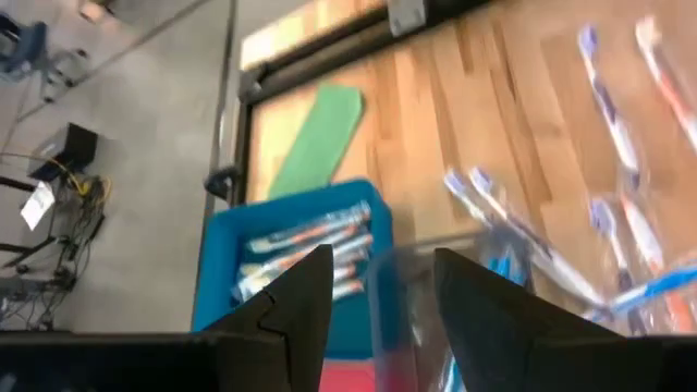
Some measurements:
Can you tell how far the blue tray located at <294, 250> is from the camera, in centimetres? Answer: about 46.1 centimetres
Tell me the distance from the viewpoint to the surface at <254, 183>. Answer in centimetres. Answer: about 56.5 centimetres
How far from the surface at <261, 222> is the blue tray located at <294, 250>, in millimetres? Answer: about 71 millimetres
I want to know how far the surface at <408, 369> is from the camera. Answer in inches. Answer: about 13.8 inches
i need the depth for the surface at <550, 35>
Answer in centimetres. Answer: about 40.3 centimetres
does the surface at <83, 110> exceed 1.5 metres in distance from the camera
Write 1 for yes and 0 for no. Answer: 1
